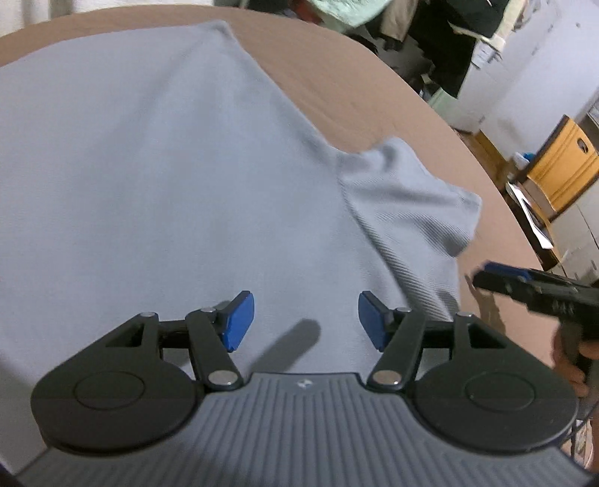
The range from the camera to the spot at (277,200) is 0.198 m.
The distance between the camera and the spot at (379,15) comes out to 0.826 m.
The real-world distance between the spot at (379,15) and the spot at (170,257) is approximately 1.237 m.
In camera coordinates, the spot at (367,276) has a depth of 0.192 m.
